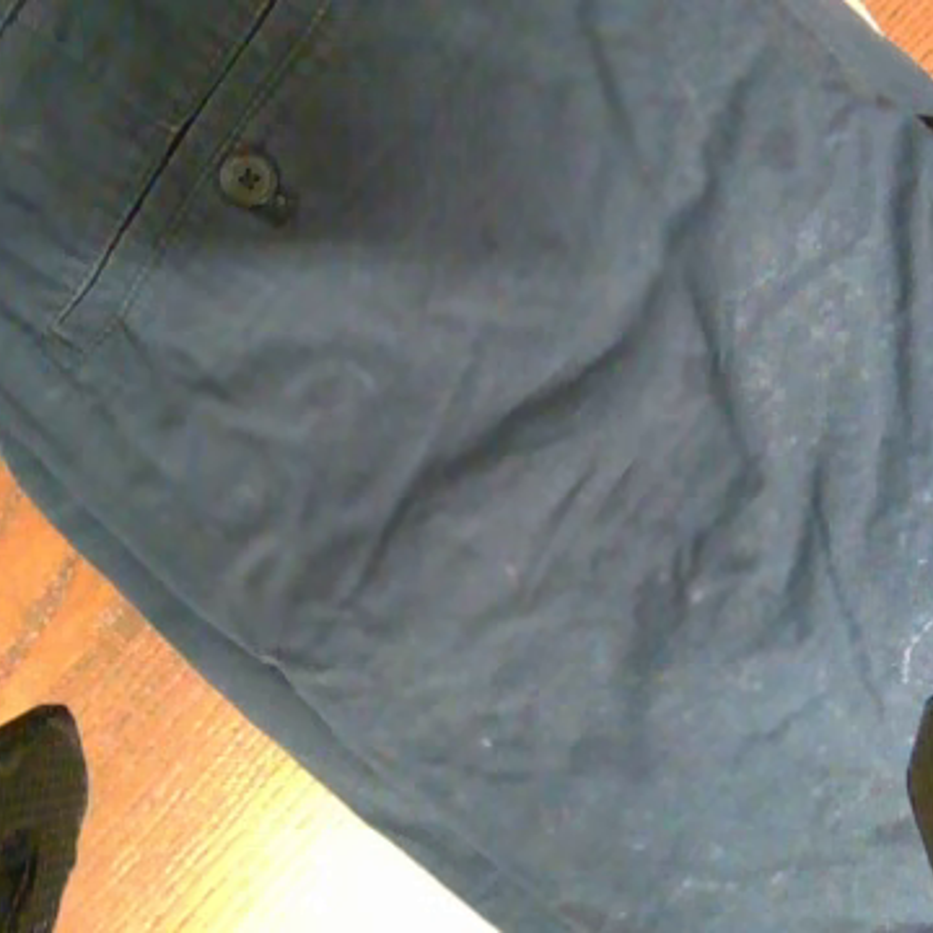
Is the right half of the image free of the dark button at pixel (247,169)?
yes
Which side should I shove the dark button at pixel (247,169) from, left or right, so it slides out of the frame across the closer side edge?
right
